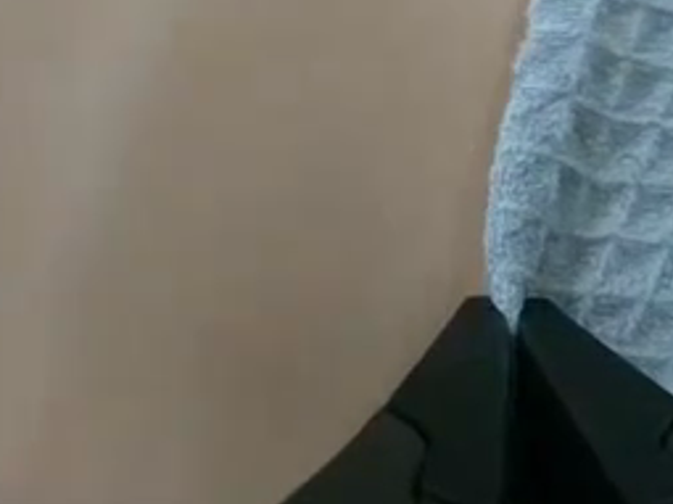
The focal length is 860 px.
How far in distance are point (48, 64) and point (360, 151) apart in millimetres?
41

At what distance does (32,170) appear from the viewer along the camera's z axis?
0.111m

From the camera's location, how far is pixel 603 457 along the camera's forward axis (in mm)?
66

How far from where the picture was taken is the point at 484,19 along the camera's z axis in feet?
0.351

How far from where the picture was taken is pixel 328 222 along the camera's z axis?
0.355 feet

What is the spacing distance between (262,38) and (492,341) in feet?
0.159

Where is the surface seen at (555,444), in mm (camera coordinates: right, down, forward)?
(20, 18, 79)

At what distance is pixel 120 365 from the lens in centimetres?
11.0

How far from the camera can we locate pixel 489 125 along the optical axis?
107 mm

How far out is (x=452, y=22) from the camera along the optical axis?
0.107 meters

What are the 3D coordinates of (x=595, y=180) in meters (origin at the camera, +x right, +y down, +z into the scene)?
(0.033, -0.009, 0.107)

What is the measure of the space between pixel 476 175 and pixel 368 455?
49 millimetres

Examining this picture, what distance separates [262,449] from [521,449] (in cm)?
3.4

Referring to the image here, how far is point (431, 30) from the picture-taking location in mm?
107

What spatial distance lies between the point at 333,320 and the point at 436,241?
0.016m

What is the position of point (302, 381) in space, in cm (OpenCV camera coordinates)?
(-0.4, 1.6, 10.8)

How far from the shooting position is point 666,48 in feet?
0.350
